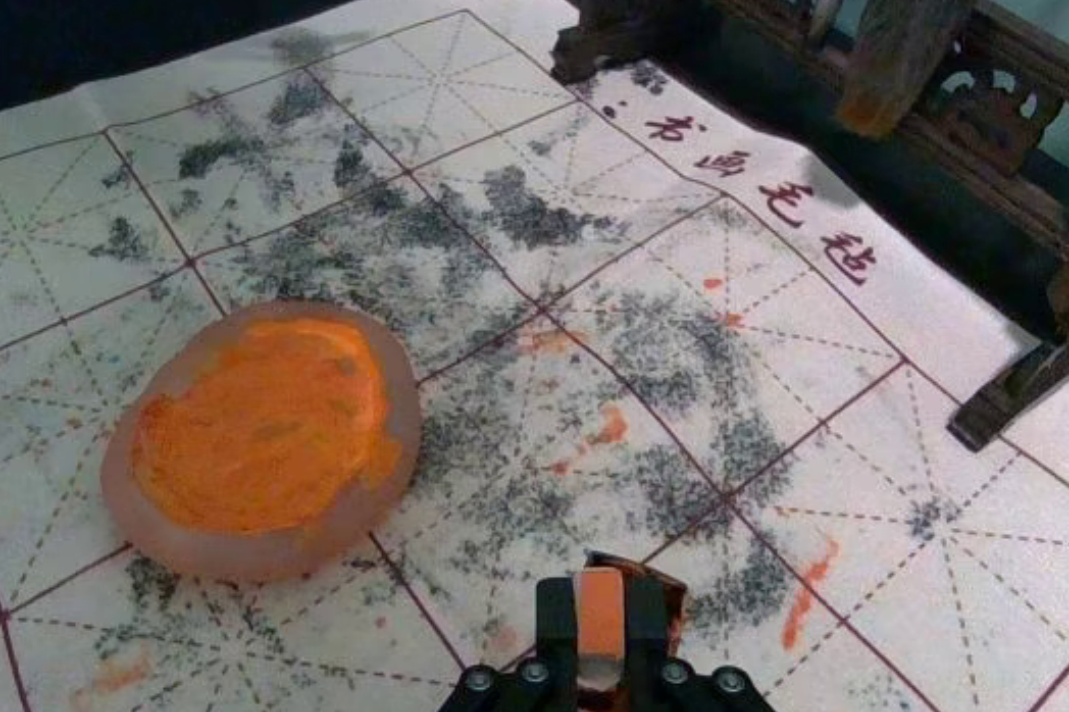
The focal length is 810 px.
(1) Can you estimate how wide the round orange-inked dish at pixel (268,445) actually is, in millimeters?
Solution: 100 millimeters
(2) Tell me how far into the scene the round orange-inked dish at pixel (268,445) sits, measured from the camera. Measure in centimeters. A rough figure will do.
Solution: 25 centimeters
